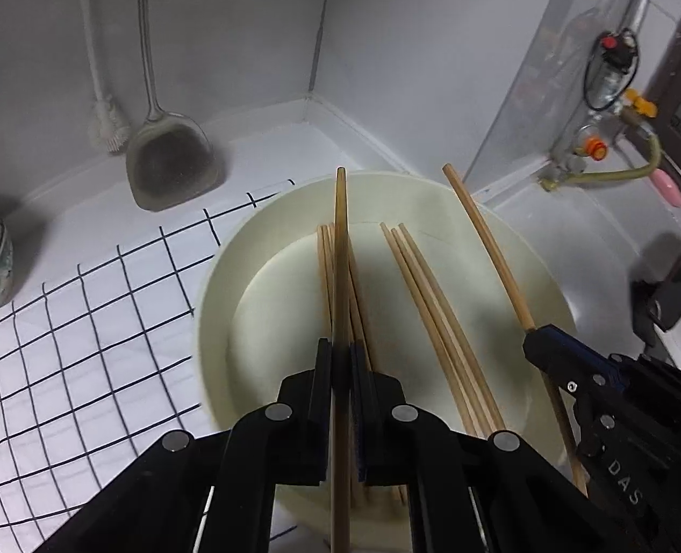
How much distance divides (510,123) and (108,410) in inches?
17.35

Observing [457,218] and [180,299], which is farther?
[457,218]

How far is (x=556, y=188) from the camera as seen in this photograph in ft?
1.530

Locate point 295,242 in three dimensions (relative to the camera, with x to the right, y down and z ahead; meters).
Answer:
(-0.040, -0.030, 0.289)

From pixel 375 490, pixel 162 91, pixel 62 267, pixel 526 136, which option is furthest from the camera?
pixel 526 136

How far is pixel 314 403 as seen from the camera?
84 millimetres

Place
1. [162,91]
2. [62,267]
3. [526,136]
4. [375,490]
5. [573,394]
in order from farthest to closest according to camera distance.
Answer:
[526,136], [162,91], [62,267], [375,490], [573,394]

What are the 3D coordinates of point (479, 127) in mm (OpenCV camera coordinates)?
(128, -135, 261)

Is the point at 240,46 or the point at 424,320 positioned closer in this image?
the point at 424,320

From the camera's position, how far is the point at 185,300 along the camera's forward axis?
0.264 m

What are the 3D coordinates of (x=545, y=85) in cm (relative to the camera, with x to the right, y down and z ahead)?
(21.1, -19.4, 24.8)

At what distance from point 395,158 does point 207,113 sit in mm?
239

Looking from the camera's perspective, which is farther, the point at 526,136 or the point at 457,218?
the point at 526,136

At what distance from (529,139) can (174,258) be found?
43.3 cm

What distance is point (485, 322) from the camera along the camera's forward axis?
0.919 feet

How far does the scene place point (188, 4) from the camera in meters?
0.221

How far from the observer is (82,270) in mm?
241

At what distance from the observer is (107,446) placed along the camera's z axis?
0.186 meters

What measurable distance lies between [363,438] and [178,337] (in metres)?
0.224

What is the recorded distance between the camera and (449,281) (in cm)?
29.8

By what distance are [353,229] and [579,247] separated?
37.1 centimetres

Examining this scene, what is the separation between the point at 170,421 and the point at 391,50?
404mm

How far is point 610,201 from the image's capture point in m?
0.409
